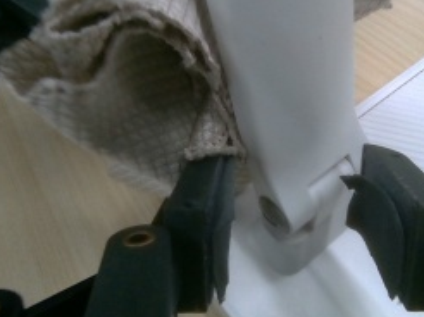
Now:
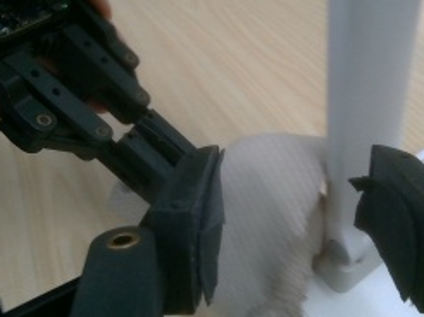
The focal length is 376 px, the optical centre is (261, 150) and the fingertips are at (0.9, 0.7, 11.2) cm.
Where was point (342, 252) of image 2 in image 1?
[278, 215]
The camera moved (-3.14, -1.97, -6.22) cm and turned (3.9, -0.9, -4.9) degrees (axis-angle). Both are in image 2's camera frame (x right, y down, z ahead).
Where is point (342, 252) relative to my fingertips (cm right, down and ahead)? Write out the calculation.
Match in image 1: (278, 215)
Lens distortion: small
With the camera's turn undone = (278, 215) rotated by (-3.9, 0.9, 4.9) degrees = (277, 243)
Parallax in x = 277 - 342 = -65 px
Pixels from centre = 277 - 261 = 16 px
Depth = (focal length * move right - pixels from centre * move ahead) / parallax = (376 * (-3.14) - 16 * (-6.22)) / (-65) = (-1180.64 - (-99.52)) / (-65) = -1081.12 / (-65) = 16.6 cm
Right of the camera = (x - centre x) * depth / focal length = (342 - 261) * 16.6 / 376 = 3.6 cm
Down from the camera = (y - centre y) * depth / focal length = (252 - 150) * 16.6 / 376 = 4.5 cm
Offset = (right, down, depth) - fingertips = (3.6, 4.5, 16.6) - (0.9, 0.7, 11.2) = (2.7, 3.8, 5.4) cm
Would closing now pinch that exact spot? no
